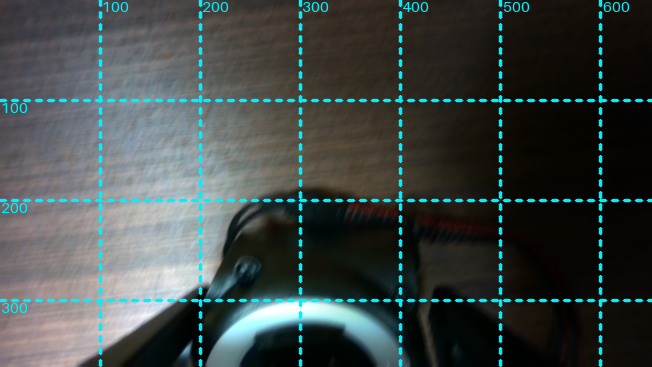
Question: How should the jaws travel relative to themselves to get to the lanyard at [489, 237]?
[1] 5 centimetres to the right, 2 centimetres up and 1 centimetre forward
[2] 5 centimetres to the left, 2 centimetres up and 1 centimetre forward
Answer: 1

